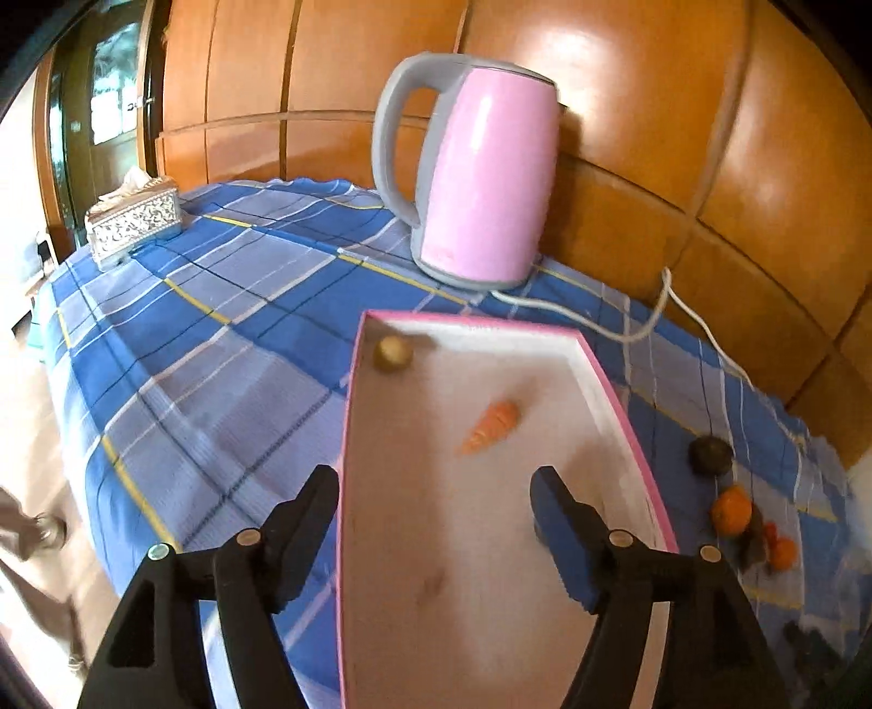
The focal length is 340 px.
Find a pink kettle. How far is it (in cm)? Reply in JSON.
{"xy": [489, 154], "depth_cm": 24.6}
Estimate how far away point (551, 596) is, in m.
0.147
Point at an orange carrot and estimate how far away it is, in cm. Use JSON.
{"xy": [501, 417], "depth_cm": 20.7}
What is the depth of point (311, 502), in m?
0.085
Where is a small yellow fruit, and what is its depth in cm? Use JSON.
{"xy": [392, 355], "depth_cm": 22.9}
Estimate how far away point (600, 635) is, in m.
0.043
